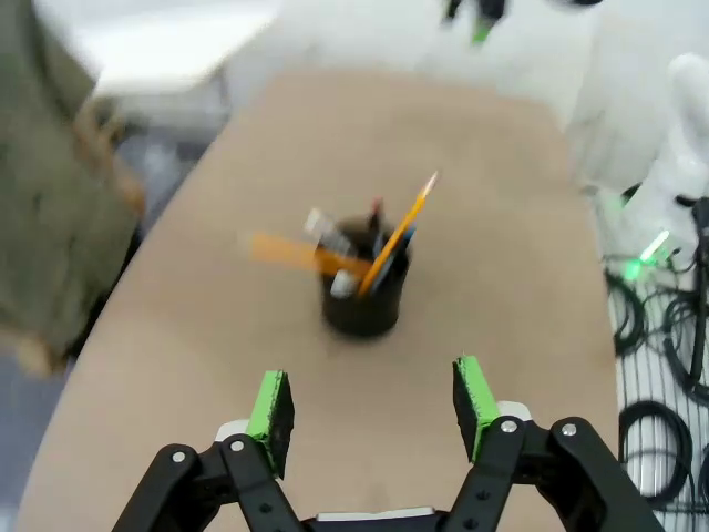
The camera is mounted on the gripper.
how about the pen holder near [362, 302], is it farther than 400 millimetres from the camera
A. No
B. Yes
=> A
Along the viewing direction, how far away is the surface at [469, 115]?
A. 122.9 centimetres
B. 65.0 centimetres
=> B
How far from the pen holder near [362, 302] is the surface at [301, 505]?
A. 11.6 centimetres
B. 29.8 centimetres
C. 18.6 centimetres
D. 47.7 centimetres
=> C
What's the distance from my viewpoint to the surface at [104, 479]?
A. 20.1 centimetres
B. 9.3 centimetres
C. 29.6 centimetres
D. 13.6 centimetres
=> C
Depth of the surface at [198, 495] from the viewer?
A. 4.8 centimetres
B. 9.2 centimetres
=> B
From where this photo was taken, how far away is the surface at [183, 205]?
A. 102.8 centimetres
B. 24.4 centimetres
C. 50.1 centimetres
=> C
